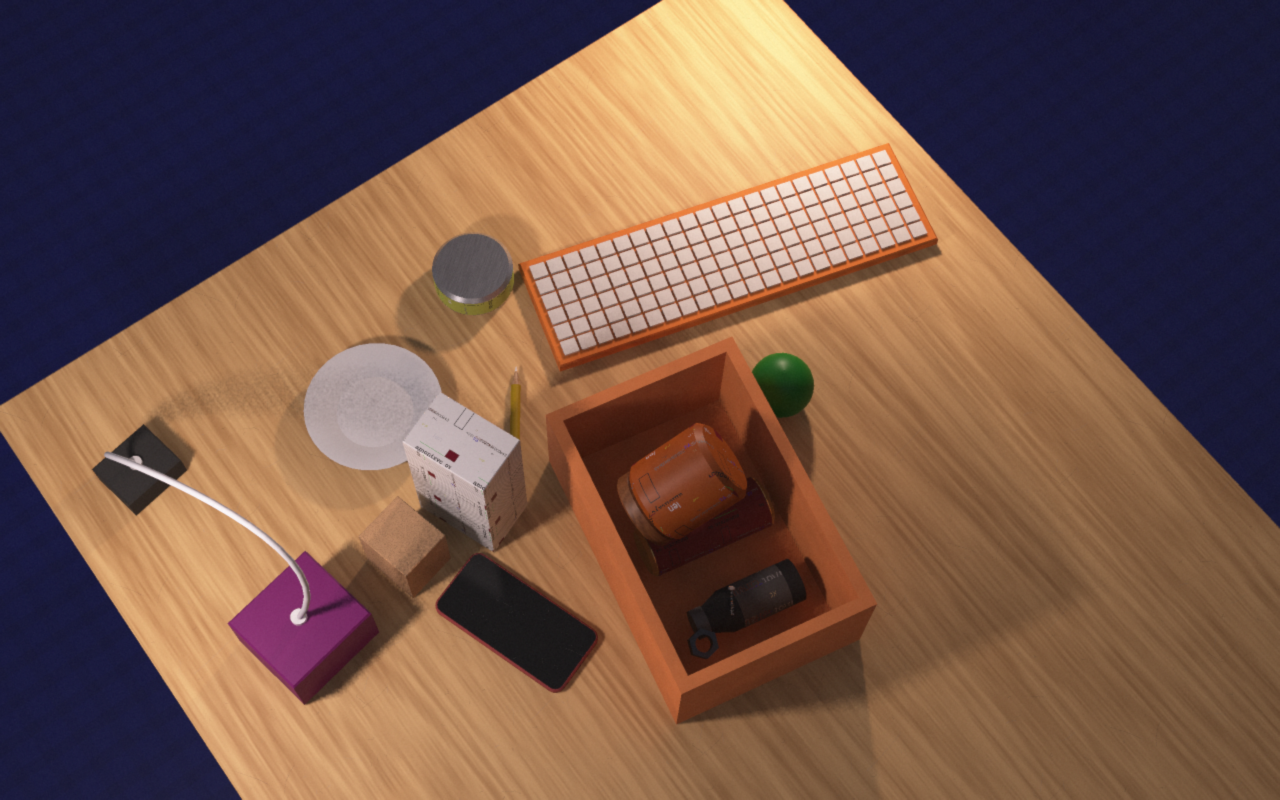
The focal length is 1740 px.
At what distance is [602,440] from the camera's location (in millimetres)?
1757

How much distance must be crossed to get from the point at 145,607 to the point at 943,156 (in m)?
1.702

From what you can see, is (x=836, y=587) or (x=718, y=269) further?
(x=718, y=269)

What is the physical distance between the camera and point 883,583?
173.0 centimetres

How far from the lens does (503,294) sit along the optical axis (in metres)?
1.826

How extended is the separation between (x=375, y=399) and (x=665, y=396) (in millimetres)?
306

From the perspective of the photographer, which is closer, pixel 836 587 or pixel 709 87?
pixel 836 587

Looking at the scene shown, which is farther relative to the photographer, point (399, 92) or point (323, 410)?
point (399, 92)

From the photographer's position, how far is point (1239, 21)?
306.1cm

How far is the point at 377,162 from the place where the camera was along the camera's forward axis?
9.555ft

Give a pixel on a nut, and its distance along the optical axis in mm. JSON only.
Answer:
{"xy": [712, 643], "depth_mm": 1657}

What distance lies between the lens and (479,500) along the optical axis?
1.607 meters

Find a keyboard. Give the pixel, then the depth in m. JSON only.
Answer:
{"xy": [725, 256], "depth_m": 1.855}

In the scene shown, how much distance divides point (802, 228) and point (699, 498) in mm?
398

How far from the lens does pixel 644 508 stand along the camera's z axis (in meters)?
1.621

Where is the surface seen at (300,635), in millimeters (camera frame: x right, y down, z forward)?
(-318, 221, 1629)

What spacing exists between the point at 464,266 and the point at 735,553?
1.360 feet

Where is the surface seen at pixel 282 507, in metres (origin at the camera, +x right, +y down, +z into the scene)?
(-0.360, 0.108, 1.750)

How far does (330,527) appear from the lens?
1.743m
